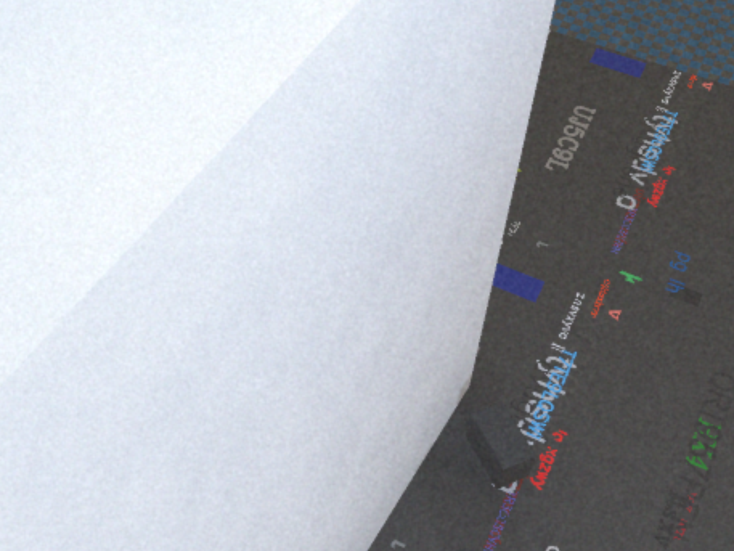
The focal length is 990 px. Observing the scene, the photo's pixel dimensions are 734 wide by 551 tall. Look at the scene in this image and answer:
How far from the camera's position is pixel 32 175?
1.042 feet

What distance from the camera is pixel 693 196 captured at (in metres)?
1.212

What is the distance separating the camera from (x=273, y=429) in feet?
1.703

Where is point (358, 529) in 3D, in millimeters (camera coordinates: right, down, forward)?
(-8, 217, 864)

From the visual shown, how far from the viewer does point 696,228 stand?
1184 millimetres

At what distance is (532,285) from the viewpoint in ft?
3.714

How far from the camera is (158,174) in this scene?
1.048 ft

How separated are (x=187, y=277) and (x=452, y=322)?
0.489 metres

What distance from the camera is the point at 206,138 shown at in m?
0.329

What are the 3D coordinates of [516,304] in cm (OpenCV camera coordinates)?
(16.4, 3.2, 111.6)

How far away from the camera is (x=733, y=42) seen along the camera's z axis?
105.70 inches

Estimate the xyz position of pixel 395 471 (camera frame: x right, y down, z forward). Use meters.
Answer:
(0.025, 0.174, 0.897)

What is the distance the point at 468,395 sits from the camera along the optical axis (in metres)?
1.049

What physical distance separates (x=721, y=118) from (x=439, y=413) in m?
0.600
